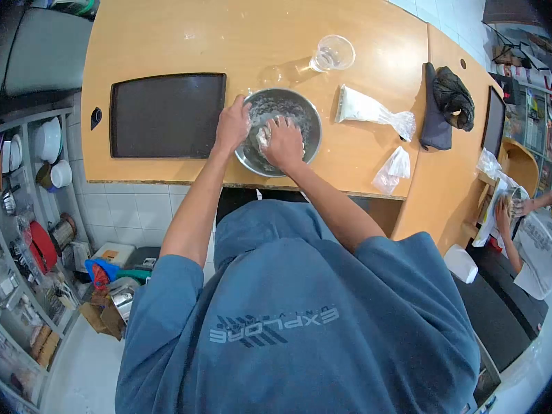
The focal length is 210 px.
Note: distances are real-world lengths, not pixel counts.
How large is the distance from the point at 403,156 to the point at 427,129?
0.445ft

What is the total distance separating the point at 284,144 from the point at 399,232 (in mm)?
620

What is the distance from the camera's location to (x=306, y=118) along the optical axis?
51.3cm

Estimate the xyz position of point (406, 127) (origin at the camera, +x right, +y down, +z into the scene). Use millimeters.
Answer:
(394, -238, 516)

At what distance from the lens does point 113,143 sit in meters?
0.484

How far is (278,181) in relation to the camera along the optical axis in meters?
0.613

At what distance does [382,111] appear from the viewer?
1.698 ft

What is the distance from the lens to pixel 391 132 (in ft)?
1.878

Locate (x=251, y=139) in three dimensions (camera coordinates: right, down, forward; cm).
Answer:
(-6.5, -18.0, 54.2)

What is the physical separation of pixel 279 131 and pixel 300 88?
0.167 m

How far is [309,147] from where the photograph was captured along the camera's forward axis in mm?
541

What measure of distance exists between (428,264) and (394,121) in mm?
447

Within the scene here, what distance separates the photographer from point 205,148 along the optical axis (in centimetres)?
51.5

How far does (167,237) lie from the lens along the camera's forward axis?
0.985 ft

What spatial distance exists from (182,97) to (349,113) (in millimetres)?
450

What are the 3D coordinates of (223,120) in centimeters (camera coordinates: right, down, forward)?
(-11.7, -19.4, 43.7)

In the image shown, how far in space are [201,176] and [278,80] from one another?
33.8 centimetres

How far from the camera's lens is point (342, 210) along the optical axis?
368 mm
